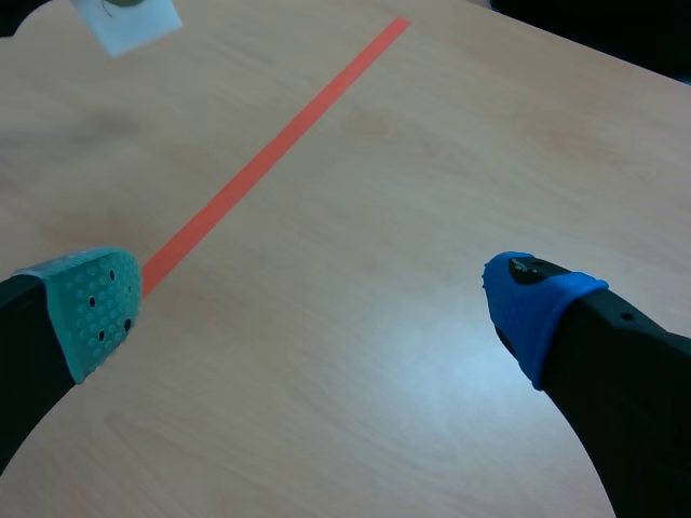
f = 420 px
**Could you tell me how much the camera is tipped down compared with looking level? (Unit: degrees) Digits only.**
59

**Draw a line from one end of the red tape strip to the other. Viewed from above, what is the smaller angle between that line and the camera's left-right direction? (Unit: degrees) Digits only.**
59

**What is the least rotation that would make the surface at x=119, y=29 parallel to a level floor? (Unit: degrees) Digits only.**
67

